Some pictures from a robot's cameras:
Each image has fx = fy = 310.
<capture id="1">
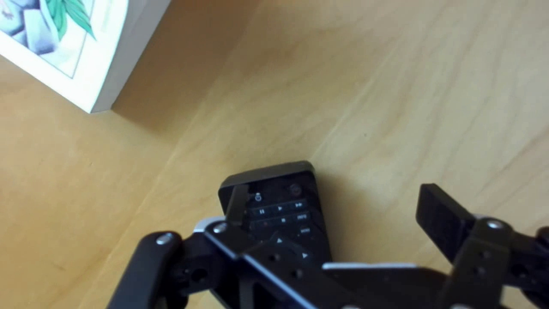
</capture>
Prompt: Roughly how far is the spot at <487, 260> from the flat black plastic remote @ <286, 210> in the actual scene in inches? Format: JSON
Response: {"value_in": 3.9}

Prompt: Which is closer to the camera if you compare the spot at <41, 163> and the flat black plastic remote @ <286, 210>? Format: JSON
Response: {"value": "flat black plastic remote @ <286, 210>"}

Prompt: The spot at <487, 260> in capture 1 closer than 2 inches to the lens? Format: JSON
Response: {"value": false}

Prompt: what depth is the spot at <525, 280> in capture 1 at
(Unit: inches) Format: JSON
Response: {"value_in": 4.5}

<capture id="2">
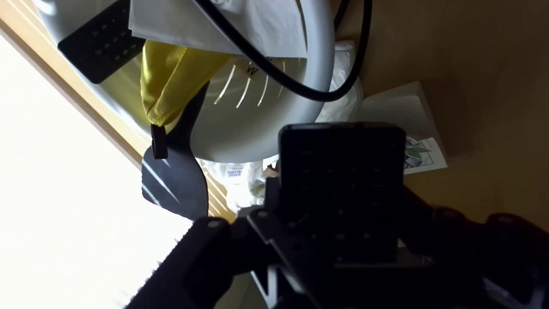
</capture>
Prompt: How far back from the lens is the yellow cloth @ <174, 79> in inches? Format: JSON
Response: {"value_in": 11.9}

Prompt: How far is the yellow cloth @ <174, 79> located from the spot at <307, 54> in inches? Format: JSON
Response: {"value_in": 5.5}

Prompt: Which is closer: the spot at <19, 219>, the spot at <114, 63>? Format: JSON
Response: {"value": "spot at <114, 63>"}

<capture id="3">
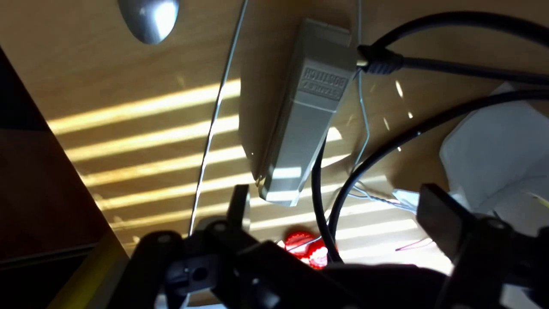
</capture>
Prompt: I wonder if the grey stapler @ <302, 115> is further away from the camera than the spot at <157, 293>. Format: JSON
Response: {"value": true}

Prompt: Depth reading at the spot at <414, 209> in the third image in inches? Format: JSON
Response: {"value_in": 11.3}

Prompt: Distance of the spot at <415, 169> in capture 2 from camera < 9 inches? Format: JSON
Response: {"value": false}

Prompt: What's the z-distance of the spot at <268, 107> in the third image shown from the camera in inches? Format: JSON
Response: {"value_in": 9.9}

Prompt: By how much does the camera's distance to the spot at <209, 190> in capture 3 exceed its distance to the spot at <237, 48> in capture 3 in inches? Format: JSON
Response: {"value_in": 2.3}

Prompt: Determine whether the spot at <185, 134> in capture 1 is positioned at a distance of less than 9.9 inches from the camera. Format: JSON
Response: {"value": true}

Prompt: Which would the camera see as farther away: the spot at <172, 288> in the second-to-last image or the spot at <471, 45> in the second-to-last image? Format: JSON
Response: {"value": "spot at <471, 45> in the second-to-last image"}

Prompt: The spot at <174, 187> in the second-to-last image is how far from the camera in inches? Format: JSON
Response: {"value_in": 14.3}

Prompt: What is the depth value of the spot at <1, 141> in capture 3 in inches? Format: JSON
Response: {"value_in": 43.5}

